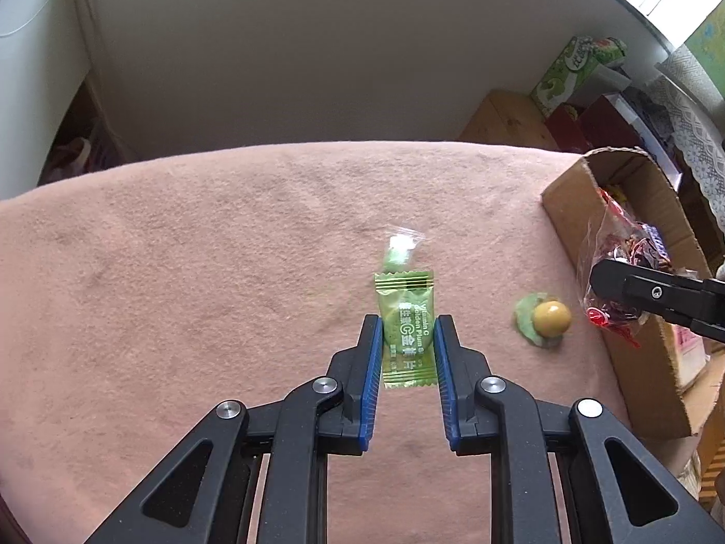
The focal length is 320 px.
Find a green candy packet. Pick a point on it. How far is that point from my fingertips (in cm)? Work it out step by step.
Where the fingertips would meet: pixel (406, 325), depth ≈ 13.1 cm
Green candy packet: pixel (405, 328), depth ≈ 12.3 cm
Forward = object depth - fingertip depth = 12.3 - 13.1 = -0.8 cm
Right of the fingertips ≈ 0.0 cm
Down from the fingertips ≈ -0.1 cm
Distance = √(forward² + right² + down²) = √((-0.8)² + 0.0² + (-0.1)²) = 0.8 cm
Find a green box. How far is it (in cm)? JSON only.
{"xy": [569, 69], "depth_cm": 68.0}
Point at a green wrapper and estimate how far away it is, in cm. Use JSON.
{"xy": [524, 317], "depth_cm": 21.2}
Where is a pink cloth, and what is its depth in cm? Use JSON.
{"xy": [181, 291], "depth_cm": 15.1}
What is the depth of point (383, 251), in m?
0.203
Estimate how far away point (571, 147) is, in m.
0.723
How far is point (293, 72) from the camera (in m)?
0.574
